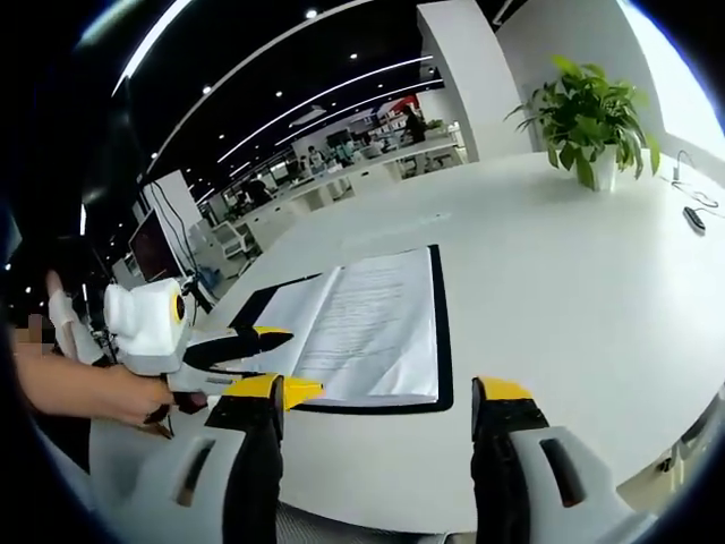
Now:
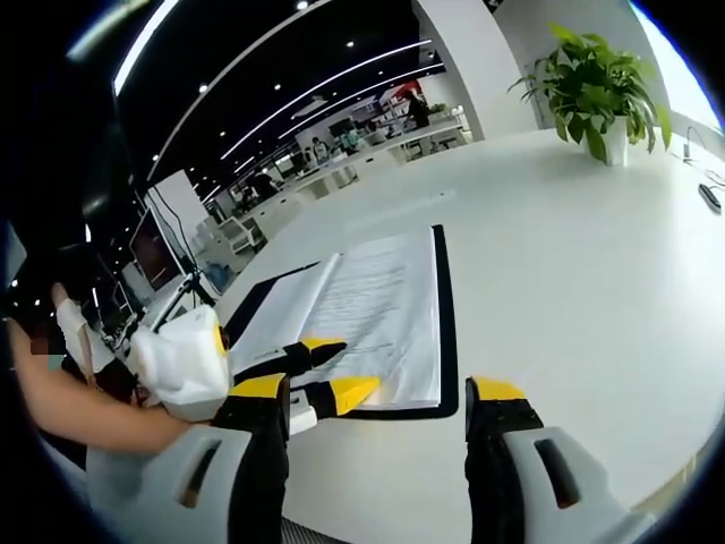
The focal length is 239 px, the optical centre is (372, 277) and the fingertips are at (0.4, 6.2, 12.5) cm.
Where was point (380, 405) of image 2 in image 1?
[382, 401]
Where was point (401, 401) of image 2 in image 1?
[401, 398]
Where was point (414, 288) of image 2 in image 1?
[412, 301]
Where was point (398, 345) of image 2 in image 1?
[398, 348]
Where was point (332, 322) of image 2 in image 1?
[336, 328]
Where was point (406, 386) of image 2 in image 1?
[405, 384]
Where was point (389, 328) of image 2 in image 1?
[390, 335]
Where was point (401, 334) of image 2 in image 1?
[401, 340]
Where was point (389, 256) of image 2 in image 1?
[388, 272]
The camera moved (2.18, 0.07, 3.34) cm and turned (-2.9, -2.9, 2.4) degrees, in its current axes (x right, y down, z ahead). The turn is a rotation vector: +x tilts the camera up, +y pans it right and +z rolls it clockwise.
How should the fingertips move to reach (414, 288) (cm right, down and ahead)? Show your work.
In image 1: (412, 301)
Lens distortion: too large to triangulate
Depth ≈ 28.7 cm
Right of the camera = (x − centre x) × depth / focal length = (414 − 372) × 28.7 / 239 = 5.0 cm
Down from the camera = (y − centre y) × depth / focal length = (288 − 277) × 28.7 / 239 = 1.3 cm
Offset = (right, down, depth) − fingertips = (5.0, 1.3, 28.7) − (0.4, 6.2, 12.5) = (4.6, -4.9, 16.2) cm
Between the fingers? no
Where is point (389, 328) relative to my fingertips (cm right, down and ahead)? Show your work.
In image 1: (390, 335)
Lens distortion: too large to triangulate
Depth ≈ 25.1 cm
Right of the camera = (x − centre x) × depth / focal length = (389 − 372) × 25.1 / 239 = 1.8 cm
Down from the camera = (y − centre y) × depth / focal length = (328 − 277) × 25.1 / 239 = 5.4 cm
Offset = (right, down, depth) − fingertips = (1.8, 5.4, 25.1) − (0.4, 6.2, 12.5) = (1.4, -0.8, 12.6) cm
Between the fingers? no
